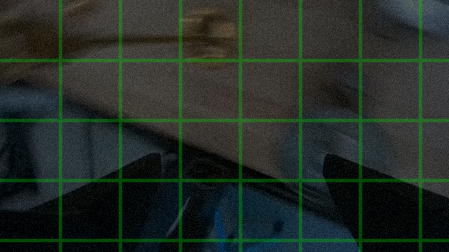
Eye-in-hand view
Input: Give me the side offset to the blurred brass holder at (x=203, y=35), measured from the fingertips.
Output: left: 32 millimetres
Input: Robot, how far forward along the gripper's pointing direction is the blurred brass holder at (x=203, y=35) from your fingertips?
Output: 169 millimetres
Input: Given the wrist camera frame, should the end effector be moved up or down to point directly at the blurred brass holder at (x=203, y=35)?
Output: up
